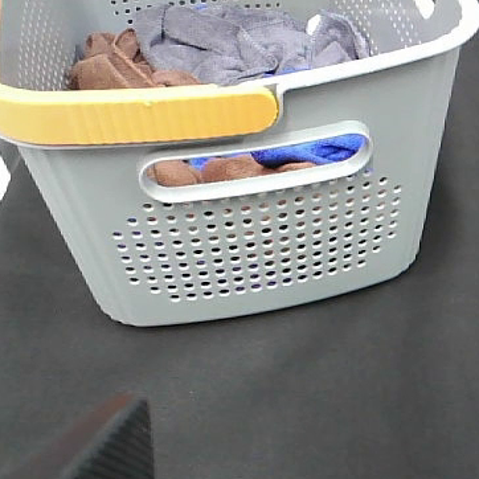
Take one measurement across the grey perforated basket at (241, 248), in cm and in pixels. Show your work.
Real size ≈ 22.5 cm
Opposite edges: (21, 151), (438, 151)
Size in the image = 438 - 21 = 417 px
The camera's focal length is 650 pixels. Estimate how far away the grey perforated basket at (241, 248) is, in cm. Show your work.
Distance from the camera = focal length × real size / size in the image = 650 × 22.5 / 417 = 35.1 cm
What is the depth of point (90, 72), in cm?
51.8
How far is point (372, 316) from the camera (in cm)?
45.0
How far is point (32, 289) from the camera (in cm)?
46.6
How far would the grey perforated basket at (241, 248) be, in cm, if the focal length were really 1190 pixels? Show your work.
Distance from the camera = focal length × real size / size in the image = 1190 × 22.5 / 417 = 64.2 cm
